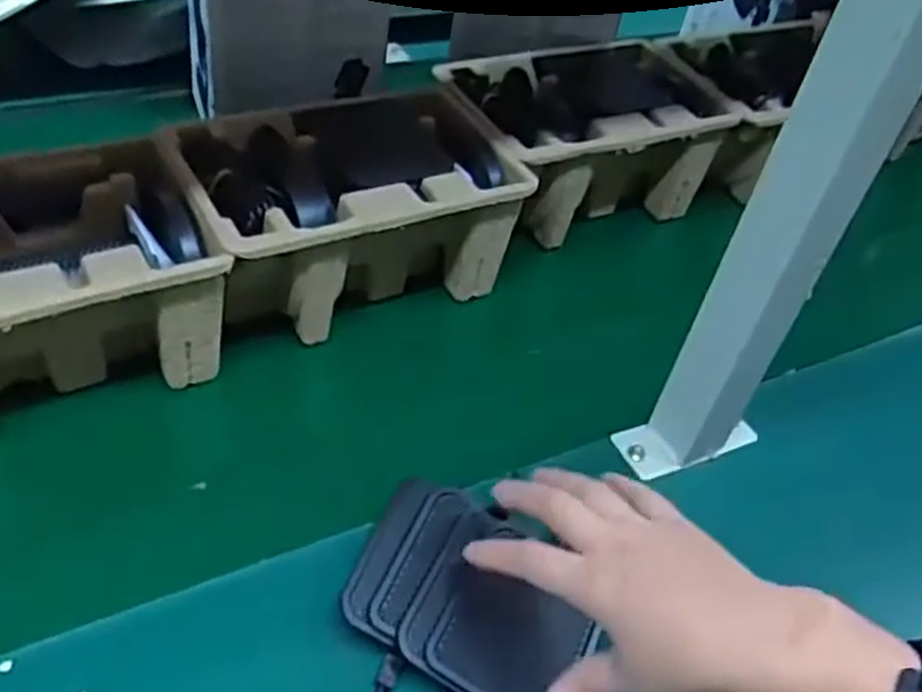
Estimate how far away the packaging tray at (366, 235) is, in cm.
61.3
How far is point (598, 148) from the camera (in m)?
0.670
